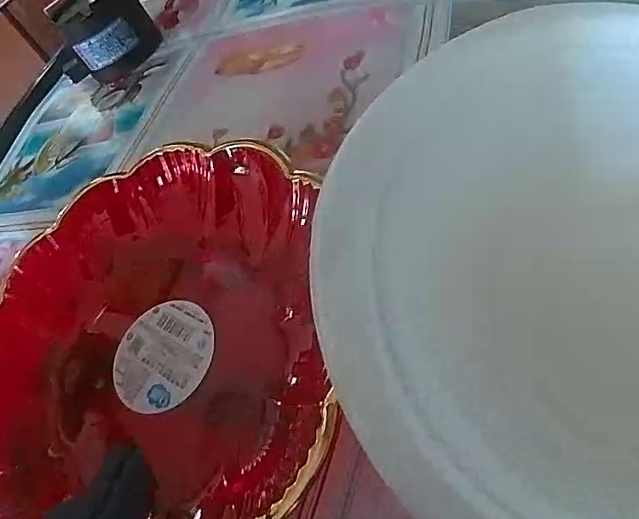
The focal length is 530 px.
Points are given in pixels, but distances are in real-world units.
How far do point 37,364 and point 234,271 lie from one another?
0.091m

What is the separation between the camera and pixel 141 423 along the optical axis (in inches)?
6.65

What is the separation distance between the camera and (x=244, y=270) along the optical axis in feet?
0.613

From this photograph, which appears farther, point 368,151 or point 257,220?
point 257,220

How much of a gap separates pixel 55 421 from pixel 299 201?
0.406 ft

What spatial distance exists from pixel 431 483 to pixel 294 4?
29.9 centimetres

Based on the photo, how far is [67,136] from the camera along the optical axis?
316 millimetres

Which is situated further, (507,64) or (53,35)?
(53,35)

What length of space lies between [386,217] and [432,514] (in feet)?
0.209

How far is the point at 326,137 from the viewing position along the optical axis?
0.721 feet

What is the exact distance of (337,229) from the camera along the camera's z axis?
110 millimetres

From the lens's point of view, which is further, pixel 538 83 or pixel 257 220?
pixel 257 220

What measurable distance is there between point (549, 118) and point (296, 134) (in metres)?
0.121

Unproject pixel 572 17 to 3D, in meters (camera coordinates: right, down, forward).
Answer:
(0.074, -0.072, 0.130)

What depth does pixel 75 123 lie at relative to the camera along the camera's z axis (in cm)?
32.2

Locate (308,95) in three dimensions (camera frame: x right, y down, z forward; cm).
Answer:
(-0.4, -7.8, 24.1)

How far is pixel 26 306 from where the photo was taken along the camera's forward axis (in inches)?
7.67

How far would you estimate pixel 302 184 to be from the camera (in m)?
0.171

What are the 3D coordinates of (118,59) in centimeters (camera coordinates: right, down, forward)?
(-13.3, -14.0, 32.2)

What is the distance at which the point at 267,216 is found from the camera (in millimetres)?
181

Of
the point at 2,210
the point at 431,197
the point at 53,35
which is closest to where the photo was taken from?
the point at 431,197

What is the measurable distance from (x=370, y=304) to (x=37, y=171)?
0.291 metres

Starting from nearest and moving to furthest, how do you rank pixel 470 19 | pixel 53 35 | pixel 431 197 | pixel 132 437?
1. pixel 431 197
2. pixel 132 437
3. pixel 470 19
4. pixel 53 35
